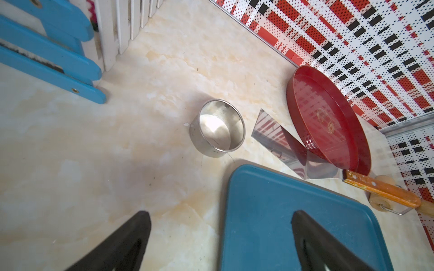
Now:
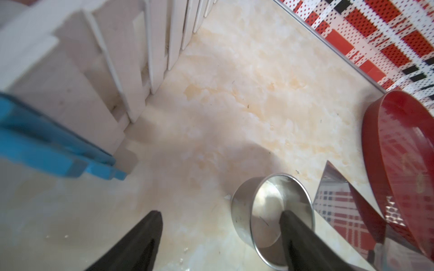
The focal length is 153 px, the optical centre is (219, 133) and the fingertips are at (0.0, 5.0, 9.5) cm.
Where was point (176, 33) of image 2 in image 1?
[135, 11]
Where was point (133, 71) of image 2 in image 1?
[108, 24]
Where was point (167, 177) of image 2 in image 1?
[137, 108]
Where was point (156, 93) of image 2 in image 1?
[123, 54]
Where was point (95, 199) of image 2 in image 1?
[81, 116]
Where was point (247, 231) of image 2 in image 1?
[200, 137]
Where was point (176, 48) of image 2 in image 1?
[136, 23]
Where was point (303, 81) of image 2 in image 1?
[239, 57]
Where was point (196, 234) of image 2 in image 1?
[164, 145]
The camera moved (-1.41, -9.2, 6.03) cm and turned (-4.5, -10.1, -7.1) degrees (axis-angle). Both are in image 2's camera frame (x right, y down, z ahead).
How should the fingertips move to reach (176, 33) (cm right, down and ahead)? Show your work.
Same point in image 1: (135, 11)
Lens distortion: small, but non-square pixels can throw off triangulation
Estimated depth: about 13.0 cm
Right of the camera: about -3.7 cm
Down from the camera: about -8.0 cm
Offset = (right, down, depth) - fingertips = (-3.7, -8.0, 13.0) - (0.0, 5.0, 9.5) = (-3.7, -13.0, 3.5) cm
Between the fingers? no
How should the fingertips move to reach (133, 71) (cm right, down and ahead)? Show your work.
Same point in image 1: (108, 24)
Lens distortion: small
With the camera's turn undone = (108, 24) rotated by (4.5, 10.1, 7.1) degrees = (153, 6)
Parallax in y = 6 - 71 = -65 px
Pixels from centre = 6 - 133 = -127 px
Depth = (focal length * move down - pixels from centre * move ahead) / parallax = (153 * (-9.2) - (-127) * 6.03) / (-65) = (-1407.6 - (-765.81)) / (-65) = -641.79 / (-65) = 9.9 cm
Right of the camera: about -5.6 cm
Down from the camera: about -3.8 cm
Offset = (right, down, depth) - fingertips = (-5.6, -3.8, 9.9) - (0.0, 5.0, 9.5) = (-5.6, -8.8, 0.4) cm
Between the fingers? no
